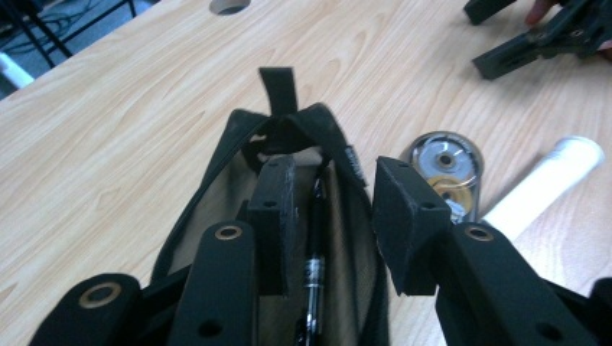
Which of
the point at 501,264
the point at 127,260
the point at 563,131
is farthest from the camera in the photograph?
the point at 563,131

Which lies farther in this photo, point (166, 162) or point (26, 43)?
point (26, 43)

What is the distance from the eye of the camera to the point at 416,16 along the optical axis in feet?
1.054

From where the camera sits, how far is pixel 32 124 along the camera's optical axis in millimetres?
286

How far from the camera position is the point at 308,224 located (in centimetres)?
20.4

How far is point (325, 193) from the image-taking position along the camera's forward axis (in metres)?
0.215

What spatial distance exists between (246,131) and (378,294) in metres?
0.105

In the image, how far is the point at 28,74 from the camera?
1312mm

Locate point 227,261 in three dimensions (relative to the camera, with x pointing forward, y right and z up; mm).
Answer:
(63, -16, -18)

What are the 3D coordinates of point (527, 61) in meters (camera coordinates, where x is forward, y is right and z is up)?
(0.238, 0.169, 0.086)

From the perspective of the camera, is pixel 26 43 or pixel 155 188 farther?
pixel 26 43

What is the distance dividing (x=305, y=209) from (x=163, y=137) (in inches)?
5.49

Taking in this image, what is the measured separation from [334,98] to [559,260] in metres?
0.190

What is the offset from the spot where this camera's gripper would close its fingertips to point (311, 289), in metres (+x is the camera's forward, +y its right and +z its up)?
(0.062, -0.007, -0.057)

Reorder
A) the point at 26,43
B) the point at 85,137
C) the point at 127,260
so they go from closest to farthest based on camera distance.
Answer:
the point at 127,260 → the point at 85,137 → the point at 26,43

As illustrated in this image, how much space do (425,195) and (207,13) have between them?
1.209ft

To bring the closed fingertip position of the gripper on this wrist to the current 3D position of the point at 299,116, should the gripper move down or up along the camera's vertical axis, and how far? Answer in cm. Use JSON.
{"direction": "up", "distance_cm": 4.0}

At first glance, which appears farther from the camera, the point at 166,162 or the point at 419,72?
the point at 419,72

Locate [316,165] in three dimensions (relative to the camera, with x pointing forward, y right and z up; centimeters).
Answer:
(22.8, 0.8, 0.6)

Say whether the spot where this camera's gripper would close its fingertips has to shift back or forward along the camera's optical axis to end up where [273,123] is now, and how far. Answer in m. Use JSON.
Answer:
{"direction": "forward", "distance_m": 0.076}

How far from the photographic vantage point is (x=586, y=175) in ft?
0.687

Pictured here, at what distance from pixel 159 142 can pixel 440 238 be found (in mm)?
244

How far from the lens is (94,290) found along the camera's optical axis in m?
0.058

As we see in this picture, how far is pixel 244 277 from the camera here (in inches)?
2.34

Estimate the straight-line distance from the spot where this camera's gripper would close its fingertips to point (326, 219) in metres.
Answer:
0.092

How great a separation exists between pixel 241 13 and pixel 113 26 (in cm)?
142.5

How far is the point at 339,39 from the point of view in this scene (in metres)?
0.311
